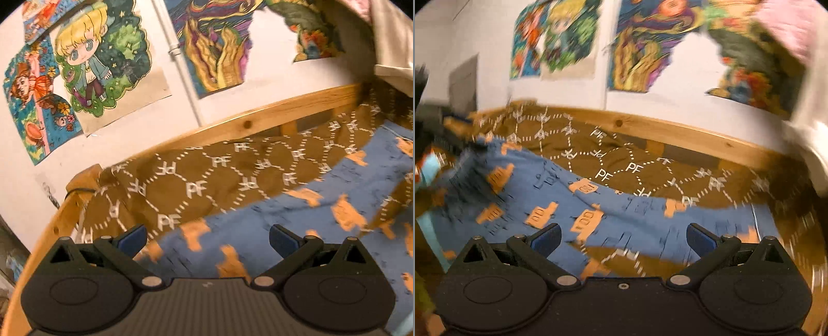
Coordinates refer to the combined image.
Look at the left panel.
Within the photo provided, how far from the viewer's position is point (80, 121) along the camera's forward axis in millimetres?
441

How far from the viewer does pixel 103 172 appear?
373 millimetres

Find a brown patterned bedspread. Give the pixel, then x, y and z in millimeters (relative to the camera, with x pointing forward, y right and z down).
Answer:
(207,181), at (351, -3, 5)

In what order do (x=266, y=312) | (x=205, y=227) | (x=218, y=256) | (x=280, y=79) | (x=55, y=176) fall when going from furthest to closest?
(x=55, y=176) > (x=280, y=79) > (x=205, y=227) > (x=218, y=256) > (x=266, y=312)

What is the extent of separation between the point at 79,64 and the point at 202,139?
0.41 meters

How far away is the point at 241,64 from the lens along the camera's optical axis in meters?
0.43

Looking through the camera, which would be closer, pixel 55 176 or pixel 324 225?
pixel 324 225

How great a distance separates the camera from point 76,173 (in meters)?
0.52

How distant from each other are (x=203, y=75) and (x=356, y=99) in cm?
46.3

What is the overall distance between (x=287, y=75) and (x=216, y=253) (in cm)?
48.8

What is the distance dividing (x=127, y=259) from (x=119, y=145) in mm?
496

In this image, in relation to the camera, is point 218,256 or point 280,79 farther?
point 280,79

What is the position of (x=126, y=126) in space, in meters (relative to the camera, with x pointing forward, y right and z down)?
(0.475, -0.223, -0.143)

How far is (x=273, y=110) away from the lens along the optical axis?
1.419ft

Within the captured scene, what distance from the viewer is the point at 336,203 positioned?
265 mm

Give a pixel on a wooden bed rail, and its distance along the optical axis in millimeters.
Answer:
(258, 121), 442 millimeters

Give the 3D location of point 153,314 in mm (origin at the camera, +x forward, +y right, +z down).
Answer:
(42, -15, 38)

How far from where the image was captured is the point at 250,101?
480mm

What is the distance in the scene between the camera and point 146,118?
0.47 metres
